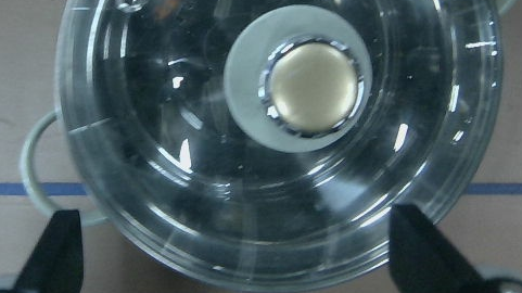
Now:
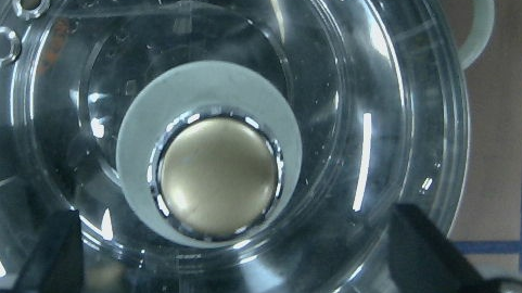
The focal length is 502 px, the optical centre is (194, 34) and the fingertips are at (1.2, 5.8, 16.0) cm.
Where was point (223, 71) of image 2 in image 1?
[309, 12]
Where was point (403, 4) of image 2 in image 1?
out of view
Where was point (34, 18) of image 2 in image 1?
out of view
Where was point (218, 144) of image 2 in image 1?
[312, 62]
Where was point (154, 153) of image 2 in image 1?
[266, 71]
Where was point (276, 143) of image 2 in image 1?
[356, 61]
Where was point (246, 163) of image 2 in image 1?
[335, 75]
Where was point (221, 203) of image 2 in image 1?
[318, 106]
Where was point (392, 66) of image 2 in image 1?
[437, 23]
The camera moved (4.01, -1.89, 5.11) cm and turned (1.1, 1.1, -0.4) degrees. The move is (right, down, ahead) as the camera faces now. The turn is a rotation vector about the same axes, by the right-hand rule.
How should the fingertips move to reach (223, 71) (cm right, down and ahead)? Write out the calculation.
Same point in image 1: (309, 12)
Lens distortion: small
With the camera's turn undone = (309, 12) rotated by (-1.1, -1.1, 0.4) degrees = (299, 22)
Disparity in x = 299 - 223 = 76 px
Pixels from centre = 299 - 194 = 105 px
Depth = (focal length * move right - pixels from centre * move ahead) / disparity = (502 * 4.01 - 105 * 5.11) / 76 = (2013.02 - 536.55) / 76 = 1476.47 / 76 = 19.4 cm
Right of the camera = (x - centre x) * depth / focal length = (223 - 194) * 19.4 / 502 = 1.1 cm
Down from the camera = (y - centre y) * depth / focal length = (71 - 34) * 19.4 / 502 = 1.4 cm
From the fingertips = (right, down, depth) - fingertips = (1.1, 1.4, 19.4) - (1.2, 5.8, 16.0) = (-0.1, -4.4, 3.4) cm
Between the fingers? no
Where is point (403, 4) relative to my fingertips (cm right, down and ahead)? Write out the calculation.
Same point in image 1: out of view, so can't triangulate
Depth by eye: about 22.6 cm
Right of the camera = (x - centre x) * depth / focal length = (403 - 194) * 22.6 / 502 = 9.4 cm
Down from the camera = (y - centre y) * depth / focal length = (4 - 34) * 22.6 / 502 = -1.4 cm
From the fingertips = (right, down, depth) - fingertips = (9.4, -1.4, 22.6) - (1.2, 5.8, 16.0) = (8.2, -7.2, 6.6) cm
Between the fingers? no
